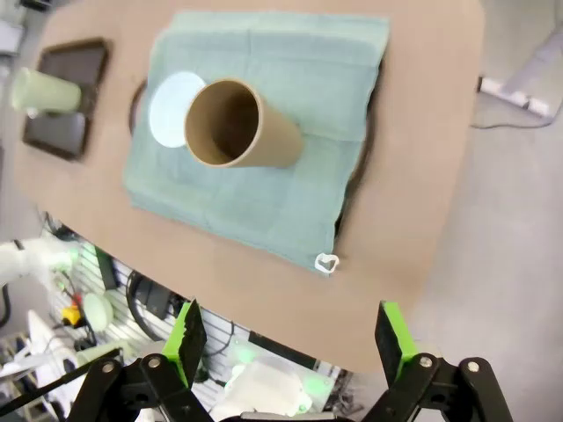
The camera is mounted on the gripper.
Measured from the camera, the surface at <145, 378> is 3.4 in away.
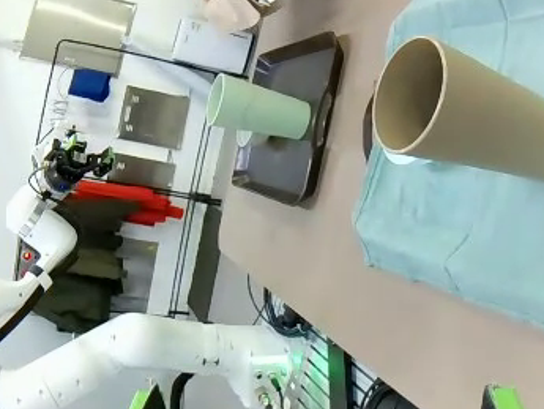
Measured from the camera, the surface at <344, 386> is 37.8 in away.
